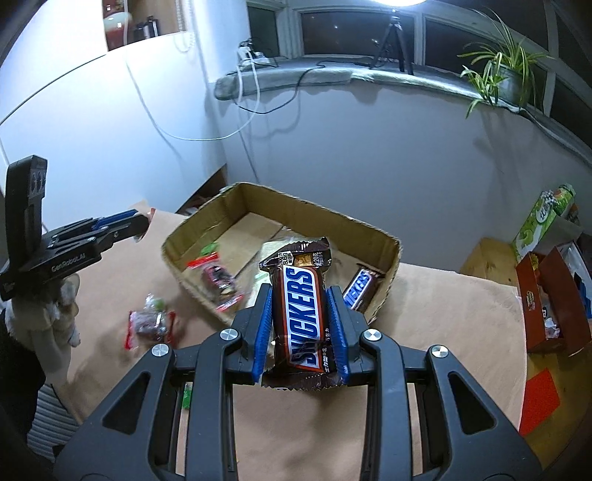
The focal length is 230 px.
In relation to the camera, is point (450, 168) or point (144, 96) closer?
point (144, 96)

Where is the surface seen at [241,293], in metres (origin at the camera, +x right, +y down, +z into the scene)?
(-0.066, 0.071, 0.261)

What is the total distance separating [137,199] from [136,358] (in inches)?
16.93

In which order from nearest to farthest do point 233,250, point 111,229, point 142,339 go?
point 111,229, point 142,339, point 233,250

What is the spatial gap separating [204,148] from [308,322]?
74.0 centimetres

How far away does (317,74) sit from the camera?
0.477 m

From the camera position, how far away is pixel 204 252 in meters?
0.321

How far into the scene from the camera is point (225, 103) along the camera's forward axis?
2.060 ft

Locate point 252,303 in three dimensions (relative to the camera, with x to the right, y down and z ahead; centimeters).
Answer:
(-4.7, 7.3, 23.0)

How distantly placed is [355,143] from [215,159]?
0.487m

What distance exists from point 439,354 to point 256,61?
84.8cm

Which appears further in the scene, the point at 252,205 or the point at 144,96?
the point at 144,96

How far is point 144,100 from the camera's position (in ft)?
1.346

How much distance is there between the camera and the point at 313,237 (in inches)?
12.70

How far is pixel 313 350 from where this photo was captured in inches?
3.79

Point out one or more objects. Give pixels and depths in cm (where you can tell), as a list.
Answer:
- red packet (151, 326): 21.9 cm
- open red box (547, 296)
- windowsill plant (503, 74)

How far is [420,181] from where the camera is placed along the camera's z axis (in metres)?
0.579

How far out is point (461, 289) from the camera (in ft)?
0.805
